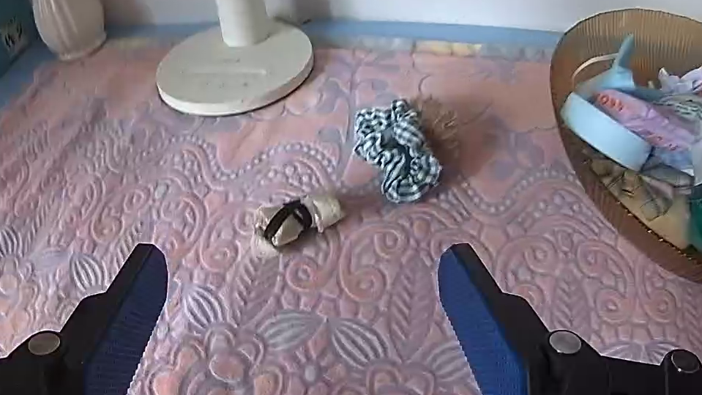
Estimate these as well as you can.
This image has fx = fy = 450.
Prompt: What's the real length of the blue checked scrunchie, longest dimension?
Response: Measured along its longest side, the blue checked scrunchie is about 7.2 centimeters.

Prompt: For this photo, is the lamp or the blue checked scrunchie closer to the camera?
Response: In the comparison between the lamp and the blue checked scrunchie, the closer to the camera is the blue checked scrunchie.

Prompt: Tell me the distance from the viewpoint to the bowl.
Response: The estimated depth of the bowl from the camera is 29.7 centimeters.

